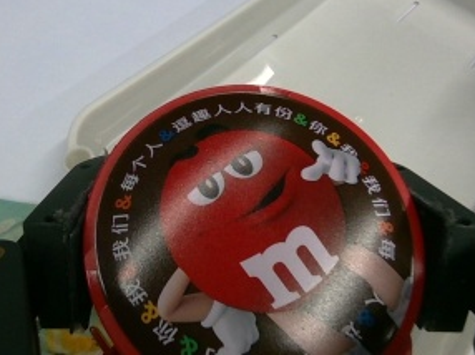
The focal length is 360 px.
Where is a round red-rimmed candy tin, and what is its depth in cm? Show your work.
Location: (254, 256)
Edge pixels: (86, 220), (415, 218)
Apparent span = sqrt((415 - 86)^2 + (220 - 218)^2) = 329 px
Physical span ≈ 6.6 cm
Depth = focal length * physical span / apparent span = 360 * 6.6 / 329 = 7.2 cm
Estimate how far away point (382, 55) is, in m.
0.27
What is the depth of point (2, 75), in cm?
25.1
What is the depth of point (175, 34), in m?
0.27
